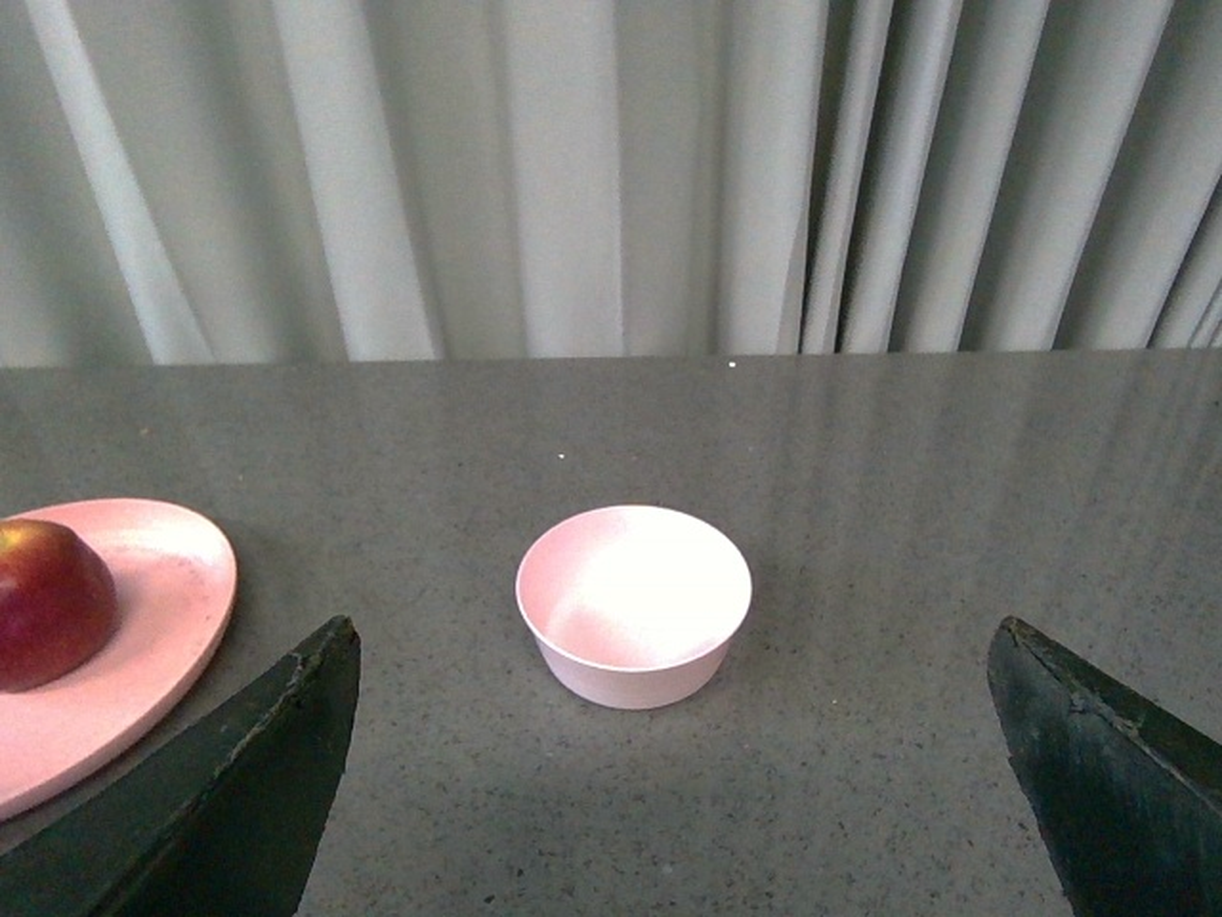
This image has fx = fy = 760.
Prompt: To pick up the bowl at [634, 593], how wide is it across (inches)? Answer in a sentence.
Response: From the image, the width of the bowl at [634, 593] is estimated at 4.8 in.

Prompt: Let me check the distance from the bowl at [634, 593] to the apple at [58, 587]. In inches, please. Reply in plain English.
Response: Straight-line distance, the bowl at [634, 593] to the apple at [58, 587]: 11.9 in.

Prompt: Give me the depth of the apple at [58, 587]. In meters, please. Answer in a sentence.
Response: From the viewpoint of this photo, the apple at [58, 587] is 0.382 m away.

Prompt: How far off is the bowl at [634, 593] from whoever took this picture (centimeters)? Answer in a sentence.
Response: The bowl at [634, 593] lies at roughly 45.1 cm from the camera.

